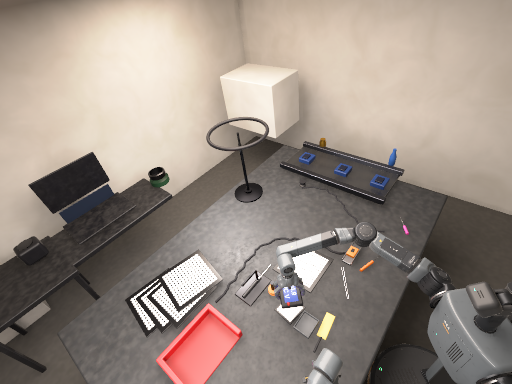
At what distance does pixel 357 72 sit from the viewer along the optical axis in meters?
3.05

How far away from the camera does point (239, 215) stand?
2323 mm

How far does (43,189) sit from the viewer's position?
7.398ft

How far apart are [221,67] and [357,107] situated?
182.3cm

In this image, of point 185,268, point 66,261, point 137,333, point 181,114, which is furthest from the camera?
point 181,114

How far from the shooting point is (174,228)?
3334 millimetres

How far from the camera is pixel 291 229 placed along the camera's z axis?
2.14 meters

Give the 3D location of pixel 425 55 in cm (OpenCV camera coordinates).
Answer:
(157.4, -126.8, 256.8)

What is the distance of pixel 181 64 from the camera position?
319.9 centimetres

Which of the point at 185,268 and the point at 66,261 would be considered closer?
the point at 185,268

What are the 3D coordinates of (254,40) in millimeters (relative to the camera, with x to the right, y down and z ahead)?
(-20, -2010, 3669)

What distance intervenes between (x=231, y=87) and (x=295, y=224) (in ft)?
6.05

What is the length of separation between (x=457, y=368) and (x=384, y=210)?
123.9cm

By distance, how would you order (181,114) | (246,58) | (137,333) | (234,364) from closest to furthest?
(234,364) → (137,333) → (181,114) → (246,58)

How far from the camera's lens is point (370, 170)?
98.72 inches

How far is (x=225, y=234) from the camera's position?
86.00 inches

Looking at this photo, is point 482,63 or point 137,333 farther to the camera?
point 482,63

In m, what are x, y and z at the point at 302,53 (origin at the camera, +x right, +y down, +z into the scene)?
(0.562, -1.672, 3.339)

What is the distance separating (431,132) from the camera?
2.92 meters

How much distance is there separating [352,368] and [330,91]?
2.94 meters

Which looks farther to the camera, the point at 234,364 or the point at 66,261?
the point at 66,261

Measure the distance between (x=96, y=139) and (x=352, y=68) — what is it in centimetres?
281.0

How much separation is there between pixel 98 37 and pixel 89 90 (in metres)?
0.47
